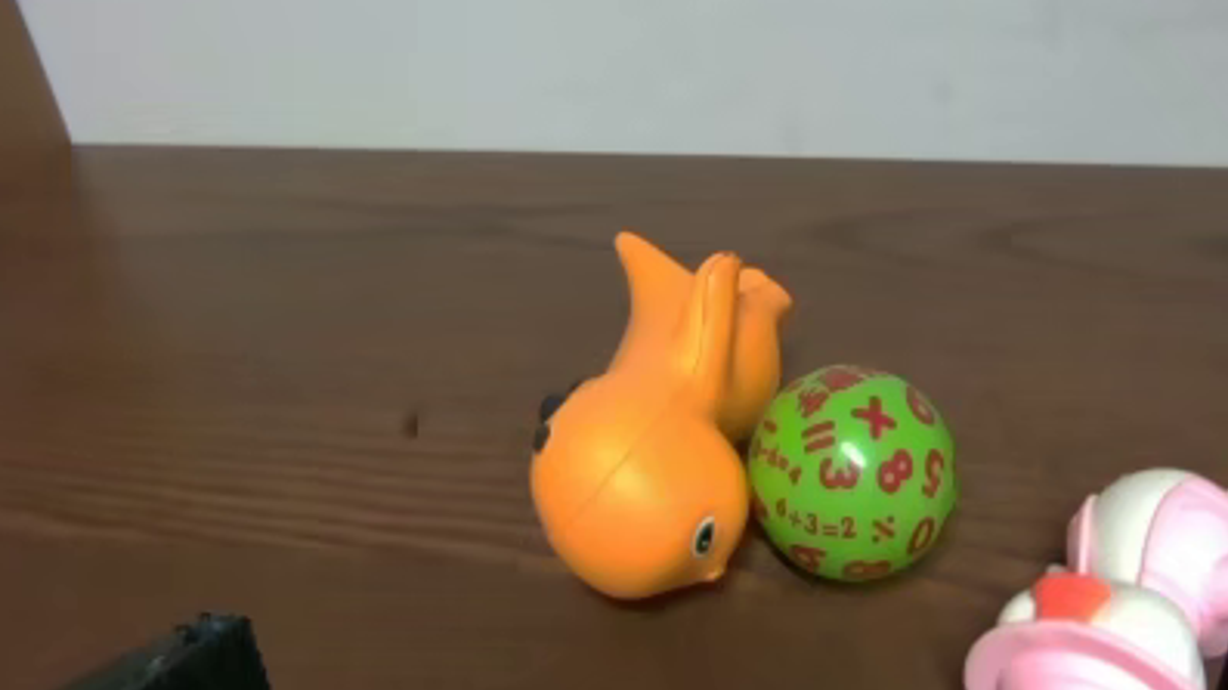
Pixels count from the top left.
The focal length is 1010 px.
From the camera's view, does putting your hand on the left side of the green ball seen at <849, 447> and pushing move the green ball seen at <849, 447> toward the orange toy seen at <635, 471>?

No

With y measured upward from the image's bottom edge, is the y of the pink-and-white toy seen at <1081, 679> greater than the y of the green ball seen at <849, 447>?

No

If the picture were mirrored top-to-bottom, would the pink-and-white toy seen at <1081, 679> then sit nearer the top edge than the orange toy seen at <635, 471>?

Yes

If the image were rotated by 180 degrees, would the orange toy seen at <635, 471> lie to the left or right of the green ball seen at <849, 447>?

Right

